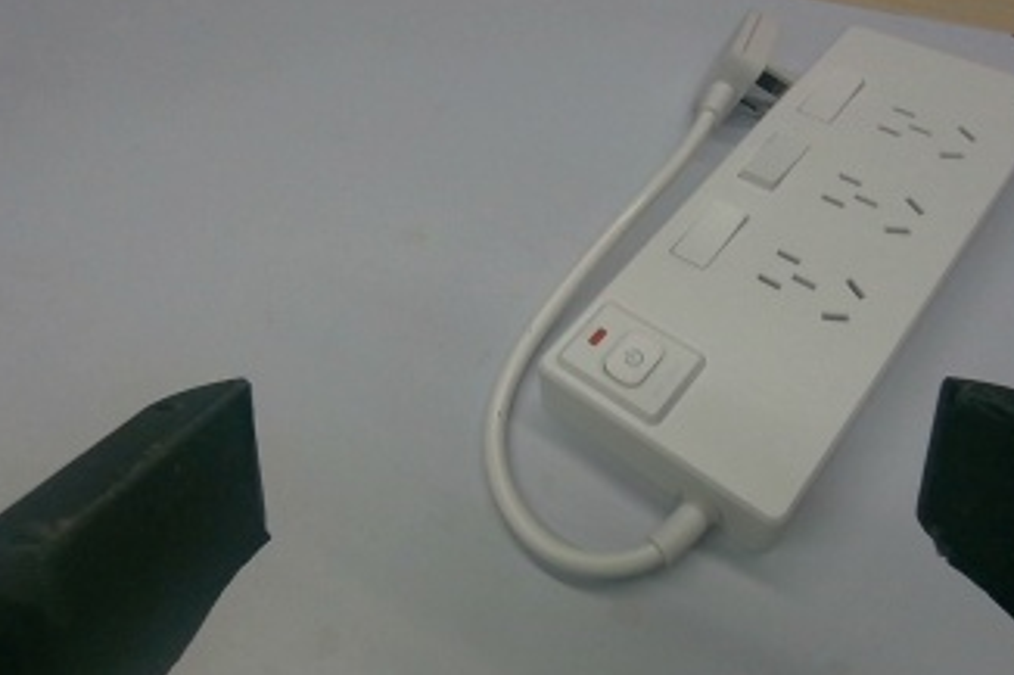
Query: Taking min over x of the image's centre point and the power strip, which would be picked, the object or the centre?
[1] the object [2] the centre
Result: 2
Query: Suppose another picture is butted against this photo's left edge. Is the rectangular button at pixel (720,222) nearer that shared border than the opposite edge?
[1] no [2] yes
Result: 1
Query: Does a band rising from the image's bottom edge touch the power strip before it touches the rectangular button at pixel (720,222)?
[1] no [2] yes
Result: 2
